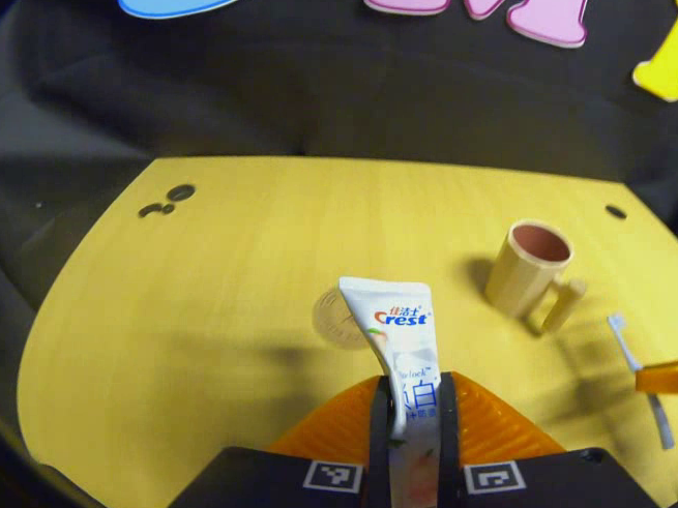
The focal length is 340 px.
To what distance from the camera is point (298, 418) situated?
0.845 feet

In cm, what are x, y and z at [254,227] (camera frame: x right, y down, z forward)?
(-11.9, -4.0, 45.0)

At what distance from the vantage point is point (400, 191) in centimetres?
51.4

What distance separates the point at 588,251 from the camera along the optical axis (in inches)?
15.72

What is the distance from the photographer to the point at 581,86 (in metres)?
0.381

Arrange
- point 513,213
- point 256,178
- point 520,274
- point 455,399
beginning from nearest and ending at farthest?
point 455,399
point 520,274
point 513,213
point 256,178

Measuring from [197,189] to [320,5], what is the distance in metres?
0.374

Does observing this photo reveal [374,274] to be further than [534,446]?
Yes

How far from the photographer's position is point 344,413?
0.108 m

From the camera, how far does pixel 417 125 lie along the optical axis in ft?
1.684

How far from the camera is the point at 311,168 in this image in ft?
1.869

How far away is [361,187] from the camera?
1.716ft

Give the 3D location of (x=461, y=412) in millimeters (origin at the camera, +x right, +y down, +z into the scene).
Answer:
(40, 66, 101)

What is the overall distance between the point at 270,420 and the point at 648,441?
0.392 meters

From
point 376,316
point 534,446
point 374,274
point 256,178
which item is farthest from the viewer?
point 256,178

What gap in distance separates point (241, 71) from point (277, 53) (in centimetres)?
6.8

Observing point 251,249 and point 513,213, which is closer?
point 251,249

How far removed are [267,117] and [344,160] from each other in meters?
0.170

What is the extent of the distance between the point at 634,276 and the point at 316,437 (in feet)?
1.707

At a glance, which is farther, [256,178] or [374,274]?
[256,178]

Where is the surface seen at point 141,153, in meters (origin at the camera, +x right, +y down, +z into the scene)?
(-0.415, -0.211, 0.558)

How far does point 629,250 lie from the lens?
396 mm

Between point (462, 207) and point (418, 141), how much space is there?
165mm
